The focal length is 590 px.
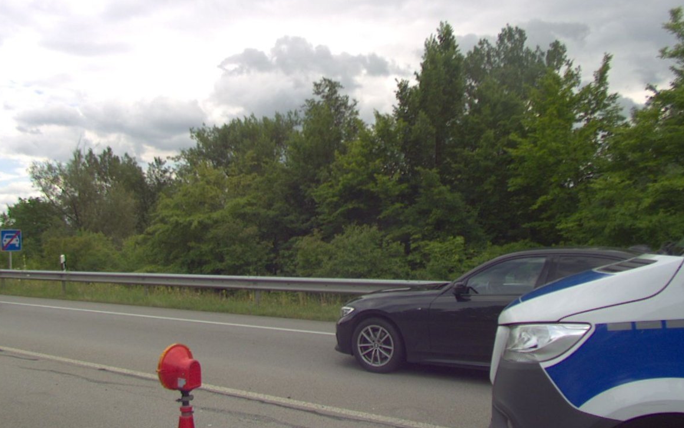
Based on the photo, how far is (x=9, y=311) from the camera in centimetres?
1380

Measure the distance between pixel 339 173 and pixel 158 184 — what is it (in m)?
61.6

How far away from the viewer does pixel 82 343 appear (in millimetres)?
8841

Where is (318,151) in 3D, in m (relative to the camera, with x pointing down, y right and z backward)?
(-2.18, -0.87, -21.42)

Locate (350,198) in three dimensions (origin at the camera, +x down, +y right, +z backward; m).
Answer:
(-0.50, 0.24, -19.75)

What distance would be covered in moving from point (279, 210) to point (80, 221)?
115 feet

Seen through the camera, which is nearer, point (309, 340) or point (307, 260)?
point (309, 340)

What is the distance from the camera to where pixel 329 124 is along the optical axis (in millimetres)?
21094

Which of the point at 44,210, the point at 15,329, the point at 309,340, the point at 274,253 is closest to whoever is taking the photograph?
the point at 309,340

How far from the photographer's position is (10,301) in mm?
16210

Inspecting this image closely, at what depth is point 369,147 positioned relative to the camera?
61.9 feet

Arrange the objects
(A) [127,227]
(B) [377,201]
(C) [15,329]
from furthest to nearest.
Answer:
(A) [127,227]
(B) [377,201]
(C) [15,329]

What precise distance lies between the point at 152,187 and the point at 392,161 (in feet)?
213

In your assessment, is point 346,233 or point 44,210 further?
point 44,210

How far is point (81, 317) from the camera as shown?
12409 mm

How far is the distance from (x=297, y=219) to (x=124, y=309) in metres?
8.35

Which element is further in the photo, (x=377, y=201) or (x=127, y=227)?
(x=127, y=227)

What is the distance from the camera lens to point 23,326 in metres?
11.0

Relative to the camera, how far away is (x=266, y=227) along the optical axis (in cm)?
2127

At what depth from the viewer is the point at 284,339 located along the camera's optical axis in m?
9.28

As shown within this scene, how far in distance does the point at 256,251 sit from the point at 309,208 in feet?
12.7

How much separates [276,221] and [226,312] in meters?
8.21

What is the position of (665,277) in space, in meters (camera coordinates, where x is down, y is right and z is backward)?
(0.25, 1.28, -2.50)
